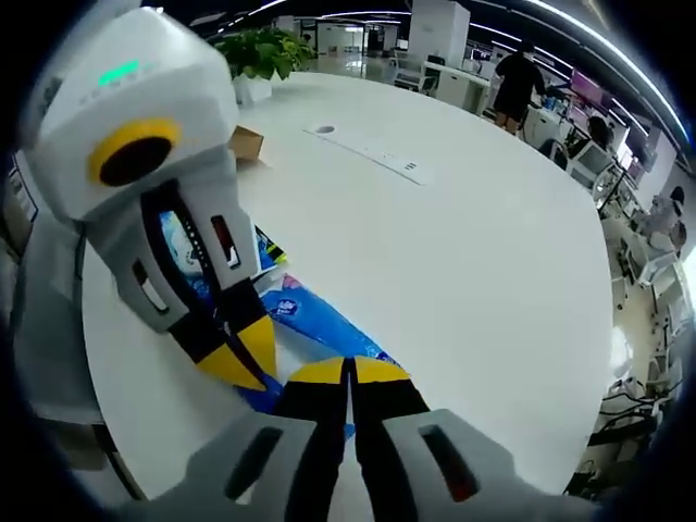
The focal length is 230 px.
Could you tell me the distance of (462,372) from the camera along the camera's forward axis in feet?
0.56

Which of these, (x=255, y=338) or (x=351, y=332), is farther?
(x=351, y=332)

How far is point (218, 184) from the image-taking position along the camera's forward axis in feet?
0.29

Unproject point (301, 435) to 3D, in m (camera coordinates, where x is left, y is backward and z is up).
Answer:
(0.013, -0.047, -0.048)

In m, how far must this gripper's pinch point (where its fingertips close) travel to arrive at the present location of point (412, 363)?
0.08

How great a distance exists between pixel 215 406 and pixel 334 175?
331mm

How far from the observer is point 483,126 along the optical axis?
0.56 m

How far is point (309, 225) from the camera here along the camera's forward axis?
0.882 feet

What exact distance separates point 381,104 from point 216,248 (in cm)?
68.1

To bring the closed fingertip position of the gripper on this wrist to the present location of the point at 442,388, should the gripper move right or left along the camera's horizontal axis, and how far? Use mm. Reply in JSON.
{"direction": "right", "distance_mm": 70}

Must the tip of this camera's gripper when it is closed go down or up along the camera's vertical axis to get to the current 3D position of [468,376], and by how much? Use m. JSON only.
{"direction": "down", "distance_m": 0.055}

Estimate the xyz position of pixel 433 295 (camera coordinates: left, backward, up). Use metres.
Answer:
(-0.086, -0.219, -0.039)

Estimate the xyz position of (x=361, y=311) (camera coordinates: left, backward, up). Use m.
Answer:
(-0.012, -0.208, -0.050)

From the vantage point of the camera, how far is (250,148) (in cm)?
31.8

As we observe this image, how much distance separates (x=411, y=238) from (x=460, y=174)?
201mm

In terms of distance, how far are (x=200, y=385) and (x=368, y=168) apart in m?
0.37

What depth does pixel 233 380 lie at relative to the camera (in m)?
0.10

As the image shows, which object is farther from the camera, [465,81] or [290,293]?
[465,81]

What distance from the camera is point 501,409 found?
144 mm

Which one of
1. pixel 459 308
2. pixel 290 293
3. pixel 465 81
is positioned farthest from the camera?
pixel 465 81

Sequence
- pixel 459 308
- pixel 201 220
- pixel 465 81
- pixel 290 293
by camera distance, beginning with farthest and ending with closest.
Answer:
pixel 465 81, pixel 459 308, pixel 290 293, pixel 201 220

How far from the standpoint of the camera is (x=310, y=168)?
0.34 m

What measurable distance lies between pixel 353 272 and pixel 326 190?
0.14 metres

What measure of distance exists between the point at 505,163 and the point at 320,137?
0.42 m

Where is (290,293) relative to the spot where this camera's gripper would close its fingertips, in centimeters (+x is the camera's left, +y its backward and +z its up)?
(5.7, -4.6, 2.7)

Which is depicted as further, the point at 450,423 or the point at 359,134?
the point at 359,134

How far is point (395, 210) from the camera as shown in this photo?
0.29 metres
